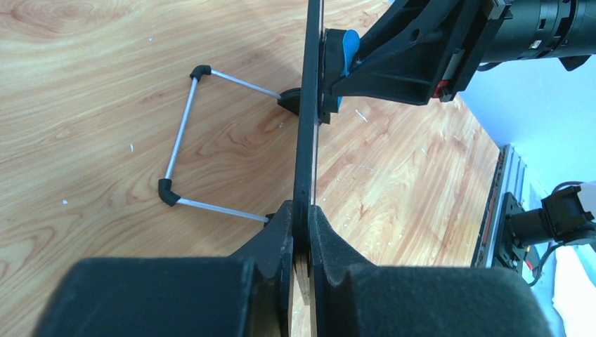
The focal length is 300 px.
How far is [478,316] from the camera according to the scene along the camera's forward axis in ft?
0.100

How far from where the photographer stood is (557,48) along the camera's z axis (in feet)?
0.695

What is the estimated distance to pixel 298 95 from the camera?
362 millimetres

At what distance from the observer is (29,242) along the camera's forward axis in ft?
0.658

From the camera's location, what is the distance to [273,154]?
0.343 m

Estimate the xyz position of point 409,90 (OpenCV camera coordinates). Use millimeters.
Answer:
(89, -67, 252)

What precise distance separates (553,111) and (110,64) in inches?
35.38

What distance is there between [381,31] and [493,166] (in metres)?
0.579

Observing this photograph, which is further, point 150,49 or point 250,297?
point 150,49

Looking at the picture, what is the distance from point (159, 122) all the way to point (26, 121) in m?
0.094

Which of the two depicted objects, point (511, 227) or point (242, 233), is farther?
point (511, 227)

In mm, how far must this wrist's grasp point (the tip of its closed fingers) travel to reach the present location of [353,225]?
235

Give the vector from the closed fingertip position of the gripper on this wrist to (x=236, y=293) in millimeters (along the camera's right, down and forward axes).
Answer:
(-6, -5, -117)

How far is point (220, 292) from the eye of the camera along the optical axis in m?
0.032

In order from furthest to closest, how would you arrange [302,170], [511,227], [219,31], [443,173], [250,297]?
[511,227]
[443,173]
[219,31]
[302,170]
[250,297]

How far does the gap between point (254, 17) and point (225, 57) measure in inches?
3.81

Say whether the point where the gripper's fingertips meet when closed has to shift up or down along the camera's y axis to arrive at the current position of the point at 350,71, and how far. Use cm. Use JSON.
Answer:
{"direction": "up", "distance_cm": 9.9}

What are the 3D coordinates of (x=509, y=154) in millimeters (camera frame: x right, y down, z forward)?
(525, -43, 763)

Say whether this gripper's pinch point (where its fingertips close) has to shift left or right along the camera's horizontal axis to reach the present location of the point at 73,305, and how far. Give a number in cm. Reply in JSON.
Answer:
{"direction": "left", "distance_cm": 2.3}

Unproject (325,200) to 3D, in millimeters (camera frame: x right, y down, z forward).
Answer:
(27, 34, 360)

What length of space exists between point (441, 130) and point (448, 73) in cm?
40.8

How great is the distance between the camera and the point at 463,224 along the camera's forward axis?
0.512 metres

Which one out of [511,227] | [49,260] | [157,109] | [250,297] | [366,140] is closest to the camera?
[250,297]

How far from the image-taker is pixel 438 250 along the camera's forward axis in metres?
0.446

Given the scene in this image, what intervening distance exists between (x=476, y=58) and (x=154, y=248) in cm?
27.7

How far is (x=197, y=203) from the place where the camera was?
10.60 inches
